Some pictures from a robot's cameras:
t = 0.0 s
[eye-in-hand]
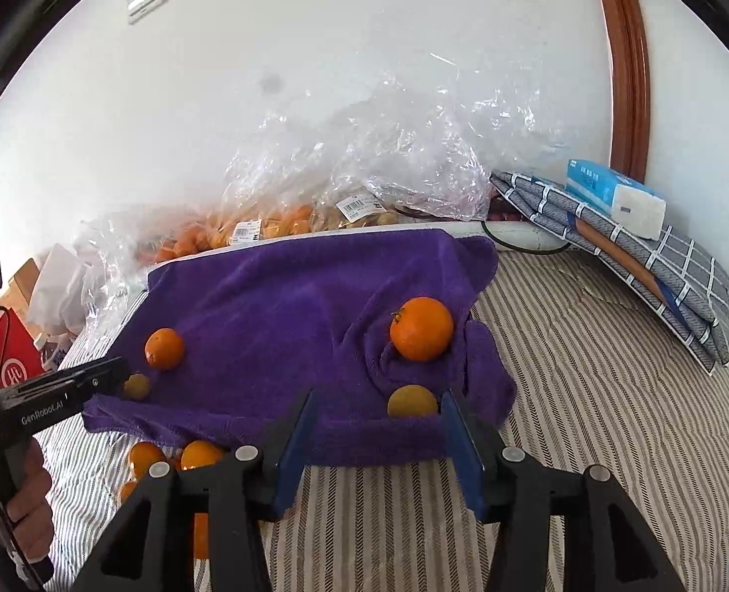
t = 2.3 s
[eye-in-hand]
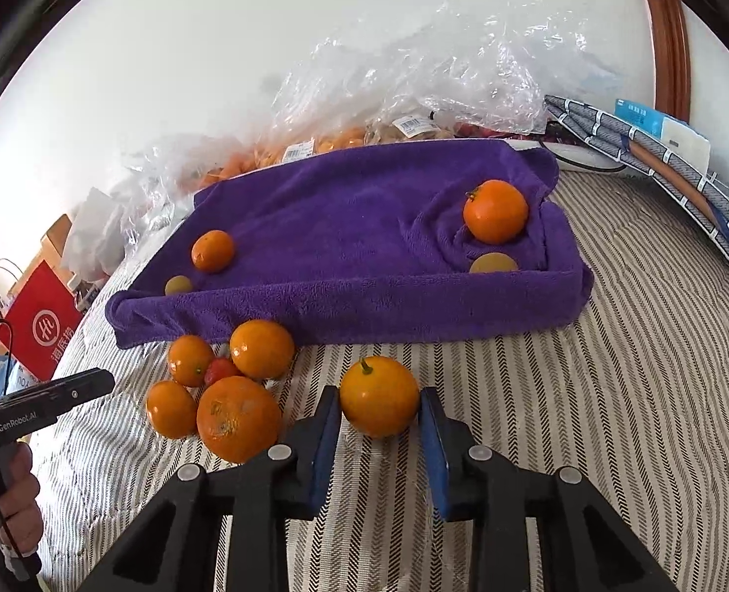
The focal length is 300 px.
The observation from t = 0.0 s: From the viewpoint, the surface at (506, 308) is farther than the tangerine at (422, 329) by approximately 2.2 inches.
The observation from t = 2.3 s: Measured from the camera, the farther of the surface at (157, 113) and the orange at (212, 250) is the surface at (157, 113).
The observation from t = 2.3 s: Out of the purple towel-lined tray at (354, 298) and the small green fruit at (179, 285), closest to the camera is the purple towel-lined tray.
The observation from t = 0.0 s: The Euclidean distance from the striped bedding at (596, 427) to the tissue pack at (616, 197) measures 9.9 inches.
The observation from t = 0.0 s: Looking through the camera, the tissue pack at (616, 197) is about 9.3 inches away.
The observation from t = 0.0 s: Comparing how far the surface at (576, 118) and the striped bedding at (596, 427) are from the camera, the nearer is the striped bedding at (596, 427).
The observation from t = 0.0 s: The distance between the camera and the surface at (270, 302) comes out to 11.2 inches.
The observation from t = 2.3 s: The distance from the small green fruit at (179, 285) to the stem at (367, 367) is 7.6 inches.
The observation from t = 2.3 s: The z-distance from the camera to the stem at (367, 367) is 4.3 inches.
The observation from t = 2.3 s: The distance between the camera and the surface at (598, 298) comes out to 5.6 inches.
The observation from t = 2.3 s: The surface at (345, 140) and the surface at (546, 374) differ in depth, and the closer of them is the surface at (546, 374).
